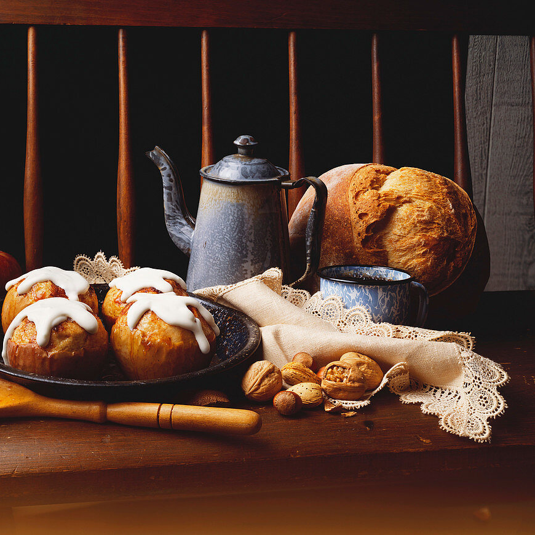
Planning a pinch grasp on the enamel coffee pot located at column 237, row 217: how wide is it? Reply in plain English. The enamel coffee pot located at column 237, row 217: about 15.3 cm.
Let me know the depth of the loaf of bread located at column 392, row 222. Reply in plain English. It's about 87.4 cm away.
